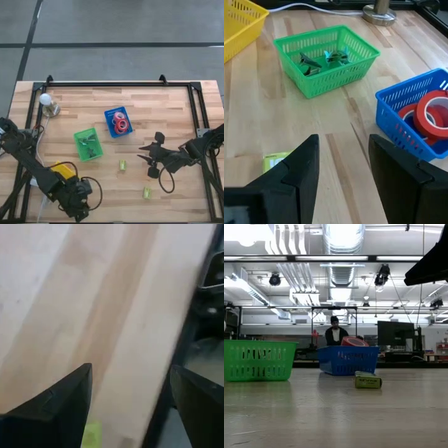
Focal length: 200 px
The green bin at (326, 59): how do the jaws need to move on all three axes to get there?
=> Left by 0.018m / up by 0.013m / forward by 0.294m
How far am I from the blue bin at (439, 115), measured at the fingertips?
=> 0.210m
